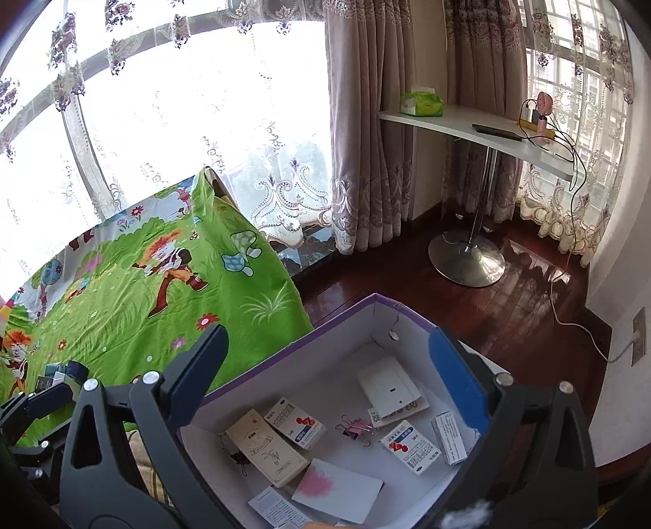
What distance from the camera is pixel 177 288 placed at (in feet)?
1.190

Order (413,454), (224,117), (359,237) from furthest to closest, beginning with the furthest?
(359,237), (224,117), (413,454)

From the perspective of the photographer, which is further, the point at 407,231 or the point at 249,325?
the point at 407,231

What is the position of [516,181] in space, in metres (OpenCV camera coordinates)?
(1.043, -0.400, 1.072)

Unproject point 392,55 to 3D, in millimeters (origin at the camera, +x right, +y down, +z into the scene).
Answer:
(230, -719, 678)

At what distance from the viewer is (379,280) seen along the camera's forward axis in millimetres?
1137

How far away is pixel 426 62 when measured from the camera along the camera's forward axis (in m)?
0.808

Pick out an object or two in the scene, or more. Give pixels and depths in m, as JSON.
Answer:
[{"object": "purple-rimmed box", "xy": [285, 358], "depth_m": 0.260}, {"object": "white shelf", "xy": [447, 121], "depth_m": 0.679}, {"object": "green tissue pack", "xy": [421, 102], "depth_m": 0.690}, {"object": "white case", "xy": [389, 385], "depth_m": 0.289}]

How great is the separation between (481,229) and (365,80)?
116.3cm

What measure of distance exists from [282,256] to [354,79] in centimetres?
81.5

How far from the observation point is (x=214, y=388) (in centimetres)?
22.9

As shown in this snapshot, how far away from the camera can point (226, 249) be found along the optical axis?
1.282ft

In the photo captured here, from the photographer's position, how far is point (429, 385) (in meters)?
0.293

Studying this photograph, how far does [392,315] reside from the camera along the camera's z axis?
0.304 m

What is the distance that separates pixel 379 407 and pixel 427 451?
0.088 meters

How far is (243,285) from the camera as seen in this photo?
1.111 feet

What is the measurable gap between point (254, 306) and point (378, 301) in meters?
0.158

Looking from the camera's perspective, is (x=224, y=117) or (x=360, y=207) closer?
(x=224, y=117)
